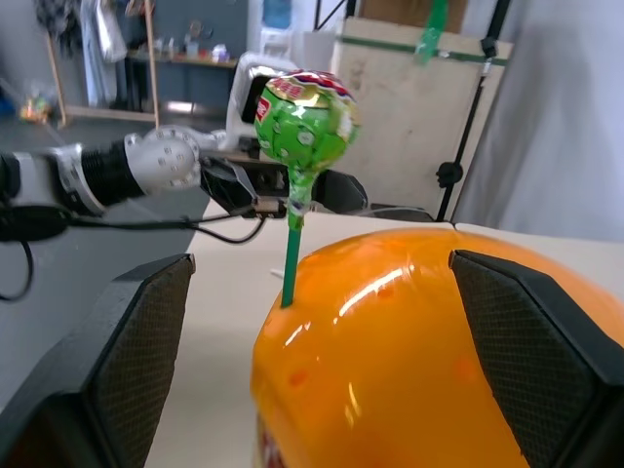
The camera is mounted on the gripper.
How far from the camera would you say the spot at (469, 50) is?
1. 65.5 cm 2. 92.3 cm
2

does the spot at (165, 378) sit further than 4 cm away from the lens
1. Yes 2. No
1

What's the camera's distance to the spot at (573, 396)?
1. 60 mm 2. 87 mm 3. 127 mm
1

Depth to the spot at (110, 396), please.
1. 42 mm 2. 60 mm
2

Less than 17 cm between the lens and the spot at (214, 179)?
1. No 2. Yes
1

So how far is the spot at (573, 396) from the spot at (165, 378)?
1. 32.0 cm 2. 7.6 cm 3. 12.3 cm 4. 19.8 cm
2

